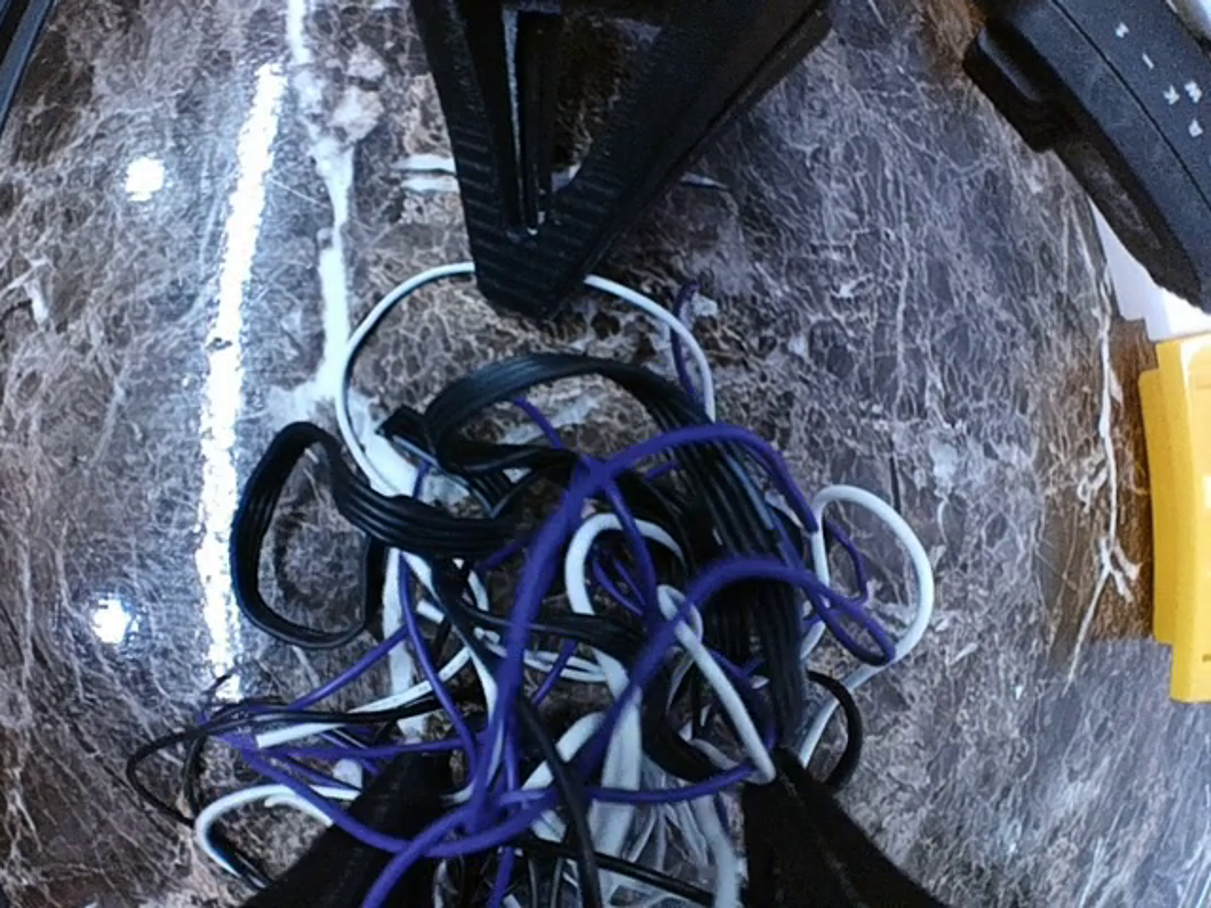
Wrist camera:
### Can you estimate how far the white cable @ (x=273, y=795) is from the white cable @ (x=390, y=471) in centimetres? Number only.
7.3

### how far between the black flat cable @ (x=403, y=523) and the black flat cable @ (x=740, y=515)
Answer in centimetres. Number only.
5.6

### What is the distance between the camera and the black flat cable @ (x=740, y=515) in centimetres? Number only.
10.3

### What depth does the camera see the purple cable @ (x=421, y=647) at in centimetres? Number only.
11.6

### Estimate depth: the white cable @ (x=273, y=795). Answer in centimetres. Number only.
11.1

